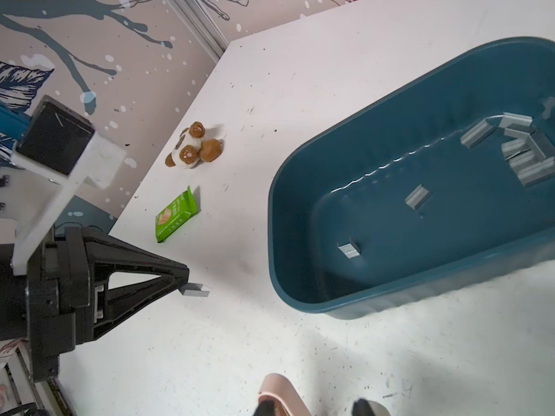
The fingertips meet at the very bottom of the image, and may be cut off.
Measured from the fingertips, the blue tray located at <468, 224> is 211 millimetres away.
